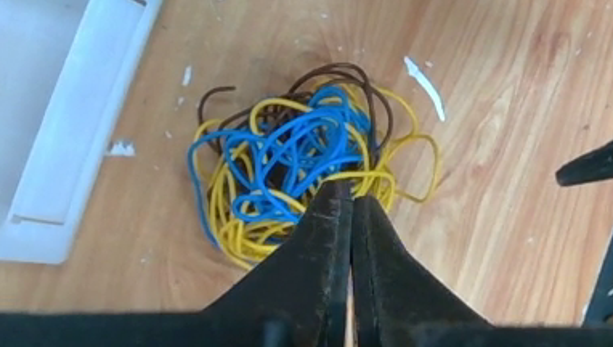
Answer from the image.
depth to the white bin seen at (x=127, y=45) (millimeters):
269
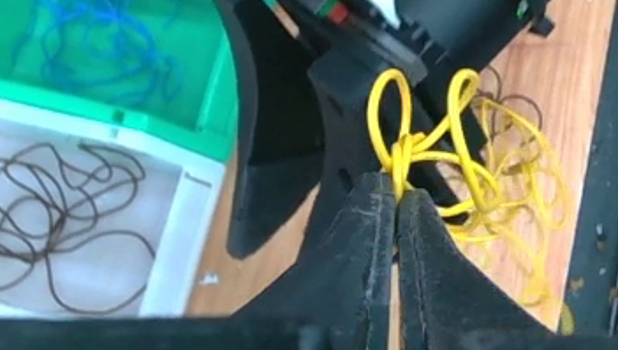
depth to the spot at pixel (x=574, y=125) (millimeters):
508
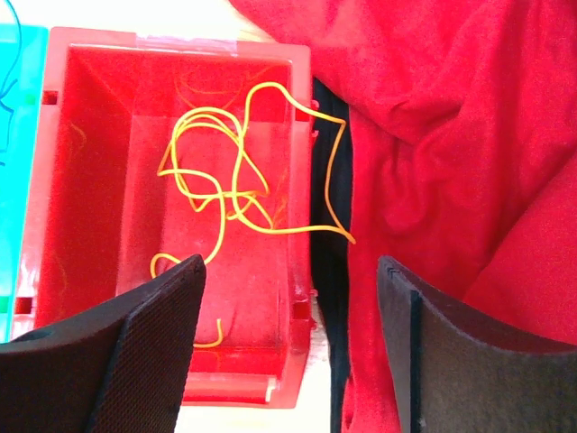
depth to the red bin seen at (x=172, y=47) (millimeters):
178
